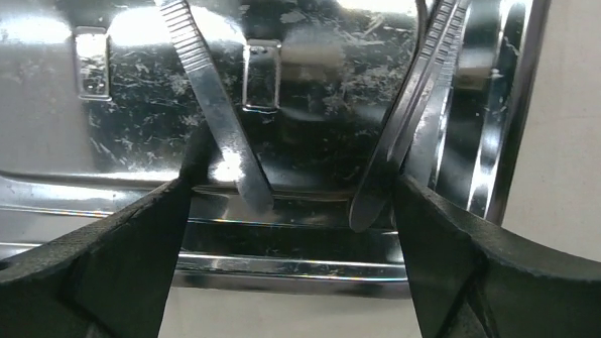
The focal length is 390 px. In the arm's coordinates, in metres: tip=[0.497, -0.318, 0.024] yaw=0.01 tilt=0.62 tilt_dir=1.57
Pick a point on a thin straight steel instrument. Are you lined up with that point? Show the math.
Thin straight steel instrument: pixel (191, 46)
Spot straight below the gripper: (291, 181)
Offset right in the picture: about -0.034 m
Offset up in the picture: about 0.049 m
Picture right, in the arm's axes = (cos(yaw), sin(yaw)) = (cos(0.01), sin(0.01)) = (1.000, 0.010)
Picture up, in the arm's axes = (-sin(yaw), cos(yaw)) = (-0.010, 1.000)
Move = offset right * picture right + offset up * picture up = -0.034 * (1.000, 0.010) + 0.049 * (-0.010, 1.000) = (-0.034, 0.049) m
Target = tip + move = (0.497, -0.318) + (-0.034, 0.049) = (0.463, -0.269) m
Length of the move = sqrt((-0.034)^2 + 0.049^2) = 0.060 m
Lined up (within 0.02 m)? 0.060 >= 0.02, so no
